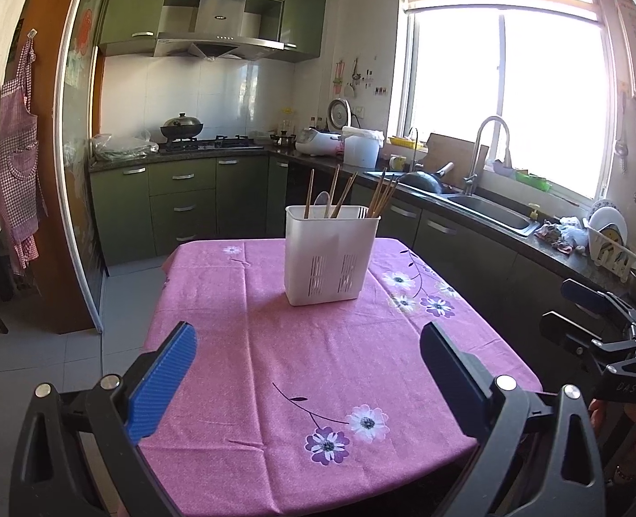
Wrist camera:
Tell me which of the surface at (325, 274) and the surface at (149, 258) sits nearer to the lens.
the surface at (325, 274)
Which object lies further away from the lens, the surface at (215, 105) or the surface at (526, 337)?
the surface at (215, 105)
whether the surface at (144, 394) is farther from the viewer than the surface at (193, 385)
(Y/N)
N
